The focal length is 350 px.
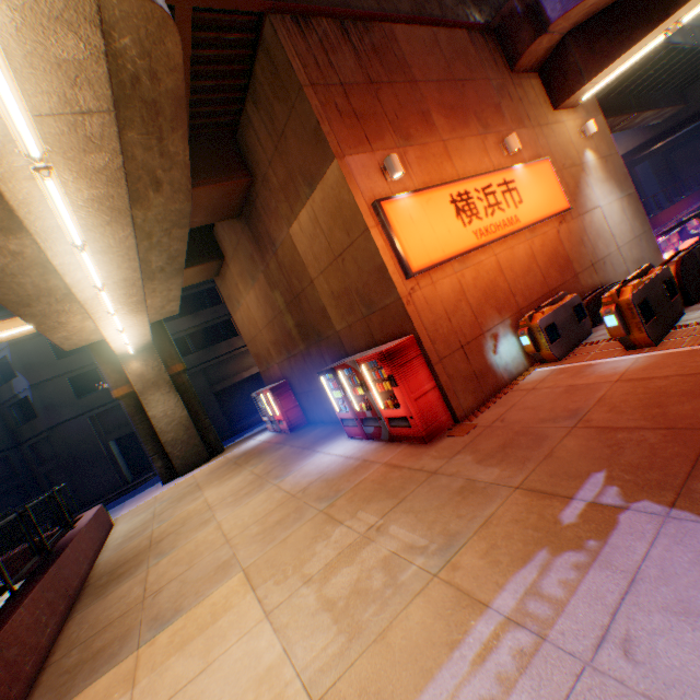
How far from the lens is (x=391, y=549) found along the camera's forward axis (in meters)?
4.27

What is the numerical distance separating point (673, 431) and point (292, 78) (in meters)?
8.44

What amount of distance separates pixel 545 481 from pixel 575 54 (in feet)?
41.3

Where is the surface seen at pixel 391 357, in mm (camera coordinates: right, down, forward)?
(799, 138, 6816)

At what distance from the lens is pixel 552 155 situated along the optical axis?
35.1 ft

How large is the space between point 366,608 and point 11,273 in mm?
9280

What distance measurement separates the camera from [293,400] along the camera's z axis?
47.9 feet

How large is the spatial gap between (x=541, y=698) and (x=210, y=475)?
13.4m

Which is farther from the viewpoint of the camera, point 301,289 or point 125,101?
point 301,289

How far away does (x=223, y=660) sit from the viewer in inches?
149

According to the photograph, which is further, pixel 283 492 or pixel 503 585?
pixel 283 492

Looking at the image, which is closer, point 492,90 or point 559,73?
point 492,90

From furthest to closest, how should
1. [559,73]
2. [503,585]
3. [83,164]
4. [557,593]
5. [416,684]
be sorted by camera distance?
[559,73] → [83,164] → [503,585] → [557,593] → [416,684]

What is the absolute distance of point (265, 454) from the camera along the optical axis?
12617 mm

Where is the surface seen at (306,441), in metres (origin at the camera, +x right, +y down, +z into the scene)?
(-1.43, 3.03, 11.62)

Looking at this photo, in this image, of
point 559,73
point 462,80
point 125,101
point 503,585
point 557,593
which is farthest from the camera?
point 559,73

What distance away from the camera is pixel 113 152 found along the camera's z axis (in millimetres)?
4750

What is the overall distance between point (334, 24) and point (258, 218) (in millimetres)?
4944

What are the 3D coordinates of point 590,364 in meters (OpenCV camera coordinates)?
(4.73, 0.29, 6.89)

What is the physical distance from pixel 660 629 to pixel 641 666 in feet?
0.97

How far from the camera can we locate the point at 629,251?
39.0ft

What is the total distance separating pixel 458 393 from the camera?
7223 millimetres

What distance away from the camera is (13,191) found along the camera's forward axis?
4617 millimetres
